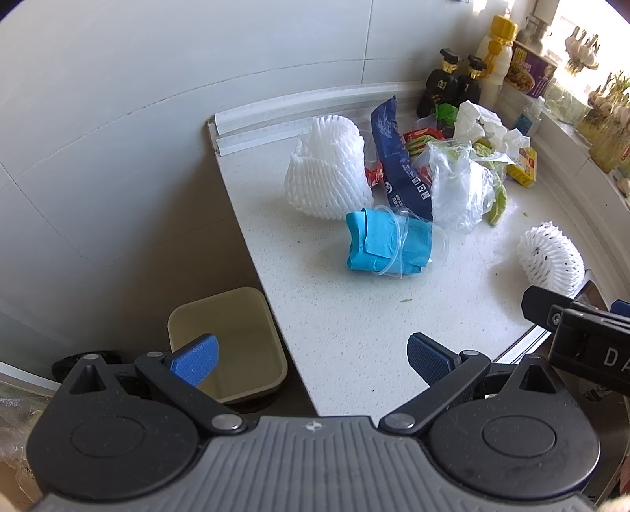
**Question:** Locate a white counter with one point.
**Answer:** (354, 323)

**Question:** What's the straight distance from the beige bin located at (232, 346) over to the spot at pixel (158, 106) (cm)?
**Answer:** 59.6

**Question:** dark blue wrapper visible?
**Answer:** Yes

**Question:** What's the z-distance of the spot at pixel (74, 310) from the camera (cm)?
**Answer:** 57.4

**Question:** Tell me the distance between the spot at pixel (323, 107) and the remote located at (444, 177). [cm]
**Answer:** Not in this picture

